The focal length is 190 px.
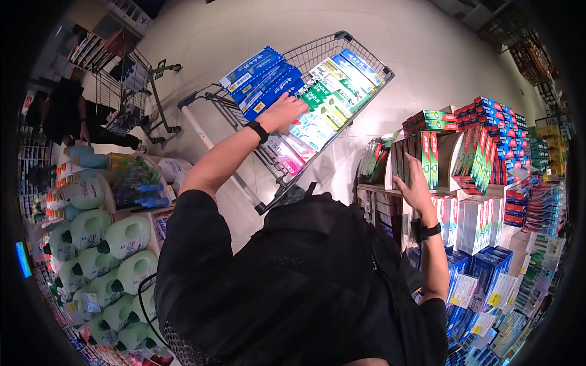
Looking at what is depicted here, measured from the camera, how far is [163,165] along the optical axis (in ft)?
3.850

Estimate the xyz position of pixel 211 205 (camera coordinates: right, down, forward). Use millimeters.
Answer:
(-140, 39, 291)

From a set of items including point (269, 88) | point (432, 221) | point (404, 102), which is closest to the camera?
point (432, 221)

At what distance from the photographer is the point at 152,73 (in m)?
1.098

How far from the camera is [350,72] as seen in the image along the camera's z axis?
2.296 ft

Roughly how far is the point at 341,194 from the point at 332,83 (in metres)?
0.985

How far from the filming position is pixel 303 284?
7.30 inches

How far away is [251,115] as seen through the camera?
22.97 inches

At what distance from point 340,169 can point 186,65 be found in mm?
1956

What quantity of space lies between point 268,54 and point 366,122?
124.3 cm

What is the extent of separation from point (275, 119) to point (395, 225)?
0.819m

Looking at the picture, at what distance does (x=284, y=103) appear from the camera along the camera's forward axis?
504mm

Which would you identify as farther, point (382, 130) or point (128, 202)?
point (382, 130)

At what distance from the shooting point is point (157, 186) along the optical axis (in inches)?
34.22

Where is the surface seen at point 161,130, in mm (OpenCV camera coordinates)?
(-1402, -542, 1547)

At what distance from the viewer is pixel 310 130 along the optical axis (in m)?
0.577

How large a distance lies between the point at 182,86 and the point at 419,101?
249.4 centimetres

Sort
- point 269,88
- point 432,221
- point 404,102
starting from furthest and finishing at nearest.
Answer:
point 404,102
point 269,88
point 432,221

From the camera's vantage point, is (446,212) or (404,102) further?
(404,102)

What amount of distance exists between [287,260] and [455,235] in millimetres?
790

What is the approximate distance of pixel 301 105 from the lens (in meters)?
0.535

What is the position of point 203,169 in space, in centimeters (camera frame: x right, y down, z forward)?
(-17.3, -2.4, 32.5)

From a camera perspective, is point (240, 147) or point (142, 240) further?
point (142, 240)
